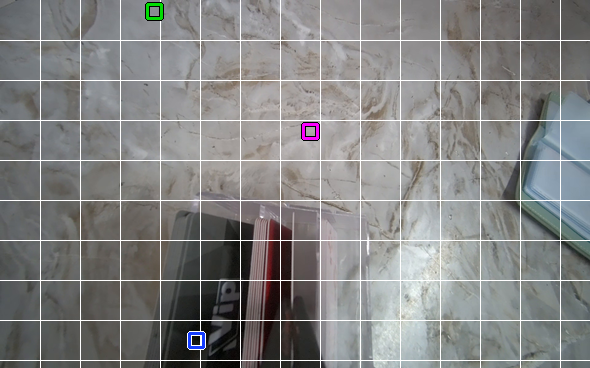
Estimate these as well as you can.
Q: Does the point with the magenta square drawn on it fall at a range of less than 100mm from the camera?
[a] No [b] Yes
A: [a] No
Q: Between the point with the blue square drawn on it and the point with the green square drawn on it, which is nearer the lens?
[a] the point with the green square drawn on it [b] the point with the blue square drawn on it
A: [b] the point with the blue square drawn on it
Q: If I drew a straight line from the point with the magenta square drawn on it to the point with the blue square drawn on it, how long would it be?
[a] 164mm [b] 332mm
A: [a] 164mm
